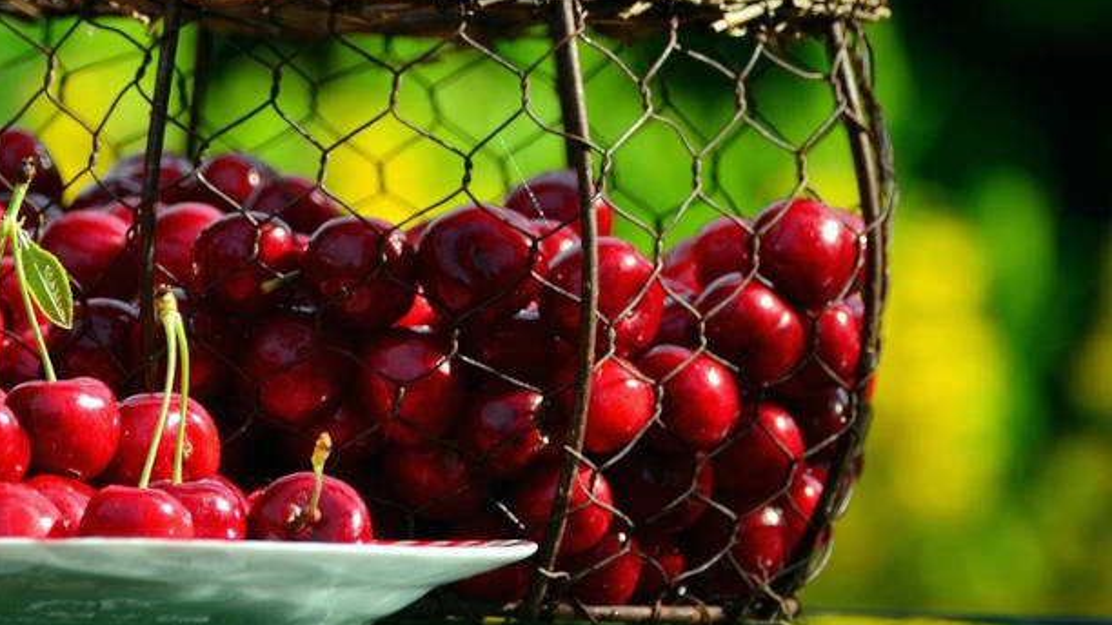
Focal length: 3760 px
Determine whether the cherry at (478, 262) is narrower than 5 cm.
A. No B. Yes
B
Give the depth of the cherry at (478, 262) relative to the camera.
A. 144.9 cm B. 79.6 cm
B
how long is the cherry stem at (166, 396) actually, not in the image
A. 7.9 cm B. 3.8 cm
B
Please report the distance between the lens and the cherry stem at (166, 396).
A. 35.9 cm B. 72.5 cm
B
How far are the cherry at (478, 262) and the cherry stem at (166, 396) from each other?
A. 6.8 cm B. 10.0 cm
B
